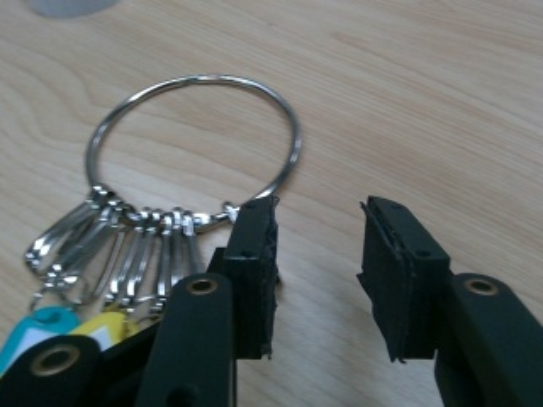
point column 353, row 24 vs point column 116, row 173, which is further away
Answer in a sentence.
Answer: Of point column 353, row 24 and point column 116, row 173, the one with the larger depth is point column 353, row 24.
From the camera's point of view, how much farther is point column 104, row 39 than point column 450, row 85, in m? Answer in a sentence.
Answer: The depth of point column 104, row 39 exceeds that of point column 450, row 85 by 0.029 metres.
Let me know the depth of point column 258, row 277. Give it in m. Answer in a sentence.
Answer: The distance between the lens and point column 258, row 277 is 0.073 metres.
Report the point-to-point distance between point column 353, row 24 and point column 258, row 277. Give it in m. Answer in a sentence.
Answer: From point column 353, row 24 to point column 258, row 277 it is 0.181 metres.
